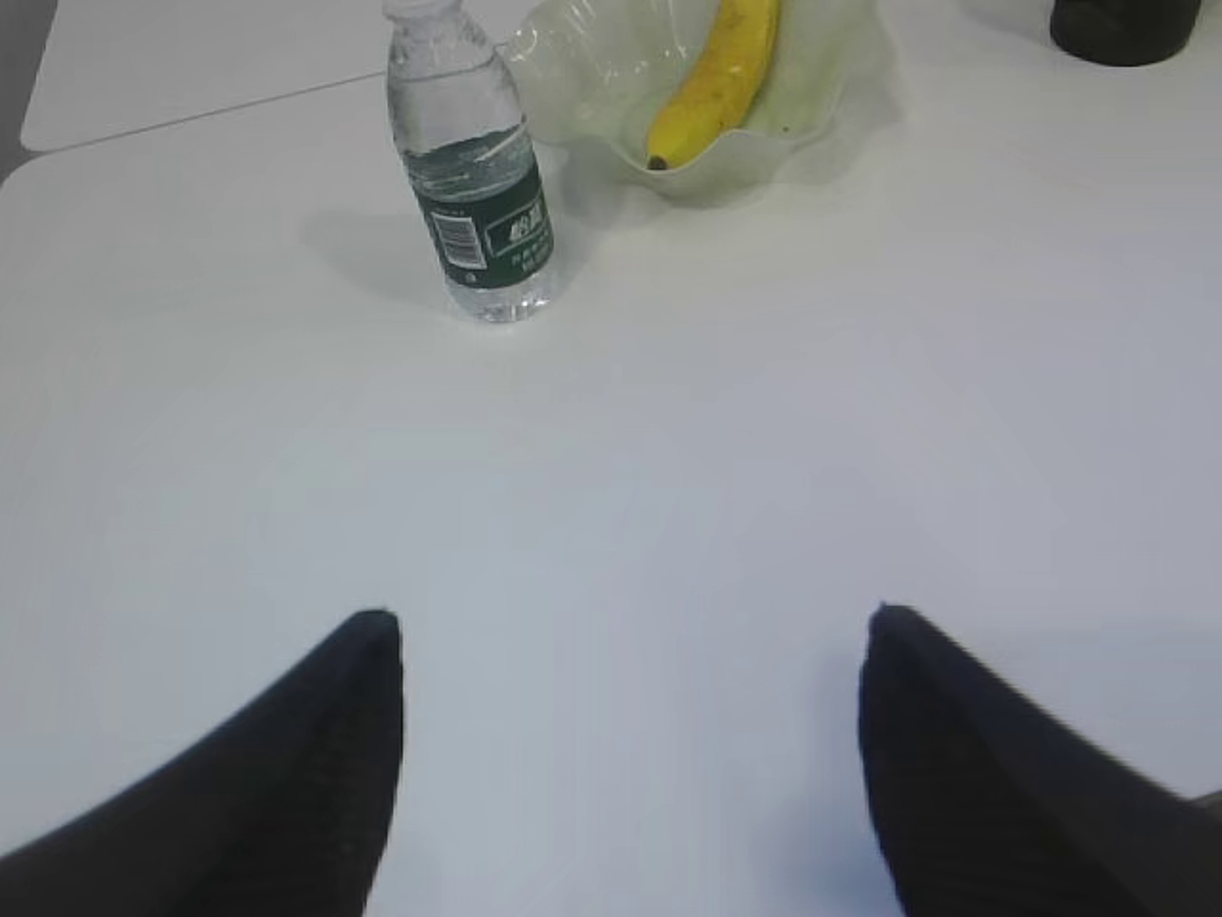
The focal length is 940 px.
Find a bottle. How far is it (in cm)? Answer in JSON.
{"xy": [464, 148], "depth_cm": 40.1}
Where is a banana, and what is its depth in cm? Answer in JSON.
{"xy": [715, 96], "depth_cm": 52.4}
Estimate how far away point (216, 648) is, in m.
0.385
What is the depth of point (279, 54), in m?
0.685
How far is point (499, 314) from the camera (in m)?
0.474
